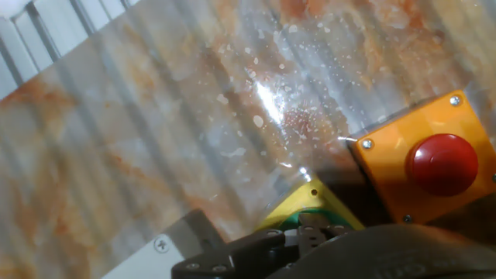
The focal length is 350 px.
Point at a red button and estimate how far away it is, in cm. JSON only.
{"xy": [443, 163], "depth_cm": 21.9}
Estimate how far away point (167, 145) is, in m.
0.332
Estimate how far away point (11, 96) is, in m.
0.354
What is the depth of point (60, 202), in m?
0.348
